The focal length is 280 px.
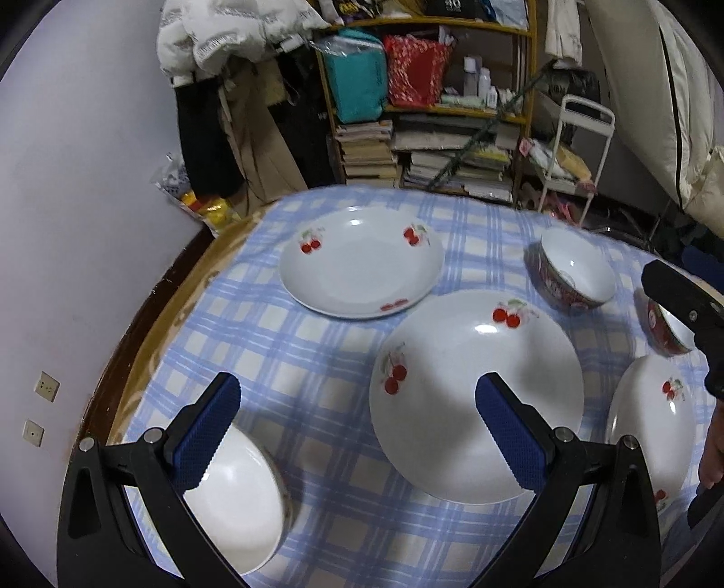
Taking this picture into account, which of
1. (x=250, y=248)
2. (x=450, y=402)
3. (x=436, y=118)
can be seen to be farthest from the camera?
(x=436, y=118)

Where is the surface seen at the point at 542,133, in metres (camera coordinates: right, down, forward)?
(0.640, -0.559, 0.692)

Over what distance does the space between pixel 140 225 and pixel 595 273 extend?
1.23 m

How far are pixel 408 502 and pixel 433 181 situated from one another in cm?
90.1

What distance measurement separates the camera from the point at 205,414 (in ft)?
0.24

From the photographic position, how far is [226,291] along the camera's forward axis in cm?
34.2

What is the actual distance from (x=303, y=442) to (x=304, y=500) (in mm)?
52

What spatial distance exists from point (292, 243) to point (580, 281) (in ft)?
1.23

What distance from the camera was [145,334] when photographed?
2.778ft

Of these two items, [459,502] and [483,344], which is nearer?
[459,502]

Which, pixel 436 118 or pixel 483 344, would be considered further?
pixel 436 118

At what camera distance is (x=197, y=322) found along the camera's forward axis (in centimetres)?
31.7

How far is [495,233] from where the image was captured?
1.099 feet

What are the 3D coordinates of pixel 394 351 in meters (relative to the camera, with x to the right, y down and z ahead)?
(0.031, 0.049, 0.236)

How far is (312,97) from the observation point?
84.2cm

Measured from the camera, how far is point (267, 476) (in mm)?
149

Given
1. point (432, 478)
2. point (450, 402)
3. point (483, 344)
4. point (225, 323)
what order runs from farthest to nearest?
point (225, 323) > point (483, 344) > point (450, 402) > point (432, 478)

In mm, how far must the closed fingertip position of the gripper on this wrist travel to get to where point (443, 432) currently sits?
128

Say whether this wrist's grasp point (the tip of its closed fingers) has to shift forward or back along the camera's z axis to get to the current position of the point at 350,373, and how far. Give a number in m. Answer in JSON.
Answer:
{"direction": "forward", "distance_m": 0.112}

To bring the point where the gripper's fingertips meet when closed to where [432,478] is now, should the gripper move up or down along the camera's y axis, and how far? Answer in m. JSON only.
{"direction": "down", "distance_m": 0.098}

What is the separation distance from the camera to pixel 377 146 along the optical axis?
0.86m

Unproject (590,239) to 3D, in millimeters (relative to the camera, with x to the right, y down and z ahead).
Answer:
(361, -86, 317)

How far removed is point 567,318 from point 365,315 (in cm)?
22.7

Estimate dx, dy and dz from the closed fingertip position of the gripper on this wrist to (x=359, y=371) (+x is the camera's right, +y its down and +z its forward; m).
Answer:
(0.001, 0.033, 0.112)

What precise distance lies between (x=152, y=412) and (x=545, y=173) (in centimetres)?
102.3

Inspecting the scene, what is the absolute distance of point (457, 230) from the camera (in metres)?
0.34

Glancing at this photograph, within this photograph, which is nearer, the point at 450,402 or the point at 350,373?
the point at 450,402
